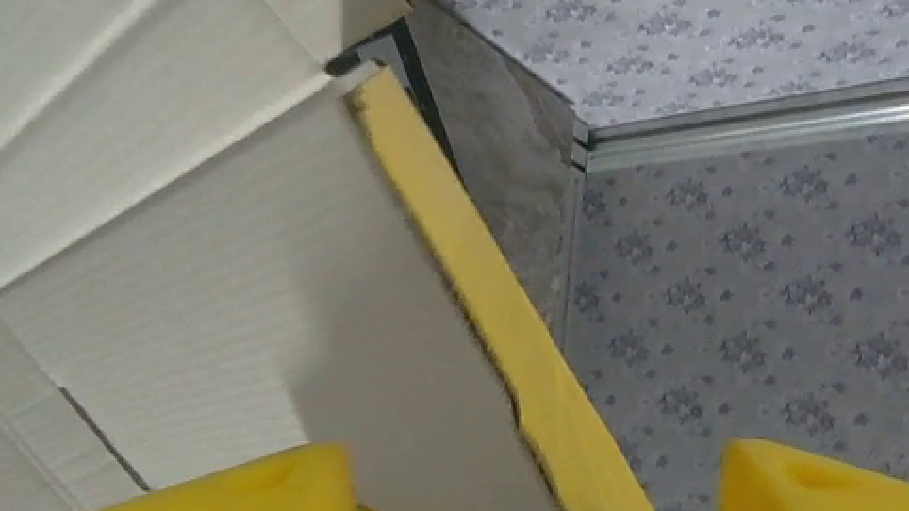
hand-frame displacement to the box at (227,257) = Left: 6.8 cm / down: 2.1 cm / forward: 8.2 cm
